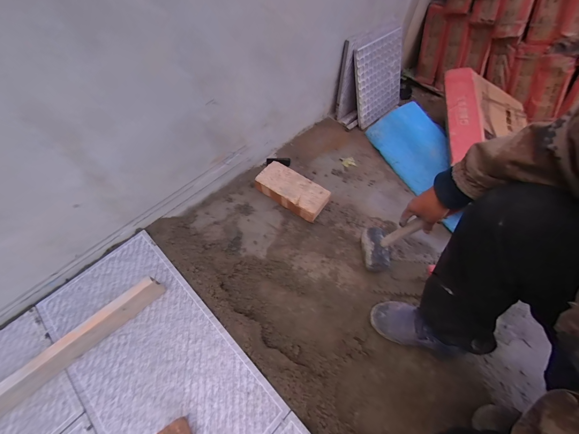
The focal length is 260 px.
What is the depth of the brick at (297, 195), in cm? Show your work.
Edges: (261, 171), (323, 208)
Physical span: about 25.2 cm
Span in pixels = sqrt((323 - 261)^2 + (208 - 171)^2) = 72 px
Distance from the camera = focal length * physical span / span in pixels = 260 * 25.2 / 72 = 91.0 cm
